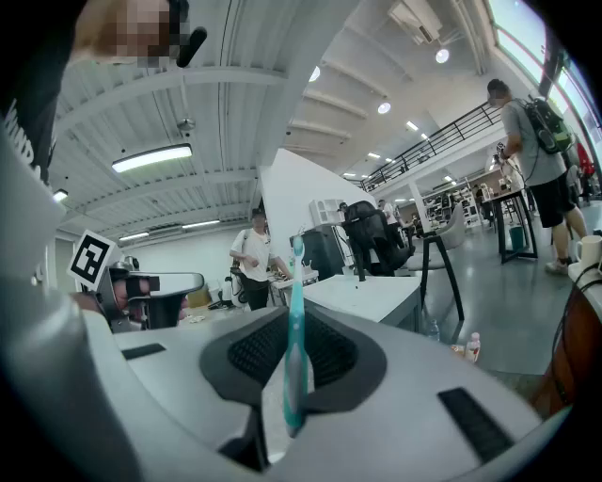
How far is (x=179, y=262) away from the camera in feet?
12.184

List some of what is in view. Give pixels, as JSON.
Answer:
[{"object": "teal toothbrush", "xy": [293, 310]}]

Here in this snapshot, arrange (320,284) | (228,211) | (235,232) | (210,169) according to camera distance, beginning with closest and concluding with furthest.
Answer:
(320,284)
(210,169)
(228,211)
(235,232)

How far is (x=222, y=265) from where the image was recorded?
4251 mm

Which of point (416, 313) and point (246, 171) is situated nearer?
point (416, 313)

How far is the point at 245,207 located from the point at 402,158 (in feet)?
20.862

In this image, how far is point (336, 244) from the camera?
6.837 feet

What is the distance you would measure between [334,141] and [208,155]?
616.7 cm

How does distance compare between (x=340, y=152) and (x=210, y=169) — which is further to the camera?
(x=340, y=152)

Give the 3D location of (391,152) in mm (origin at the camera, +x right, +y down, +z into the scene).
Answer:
(4131, -3847, 5149)

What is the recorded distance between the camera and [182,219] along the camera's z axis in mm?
3468

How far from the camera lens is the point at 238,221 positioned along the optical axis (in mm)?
4776

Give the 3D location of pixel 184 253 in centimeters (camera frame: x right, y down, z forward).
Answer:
(-366.6, 50.2, 384.0)

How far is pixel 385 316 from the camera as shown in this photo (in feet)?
1.403

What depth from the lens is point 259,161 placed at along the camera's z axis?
228.6 cm

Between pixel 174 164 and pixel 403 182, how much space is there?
7002 mm

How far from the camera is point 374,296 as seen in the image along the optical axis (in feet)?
2.005

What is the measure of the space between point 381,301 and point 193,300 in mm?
5191
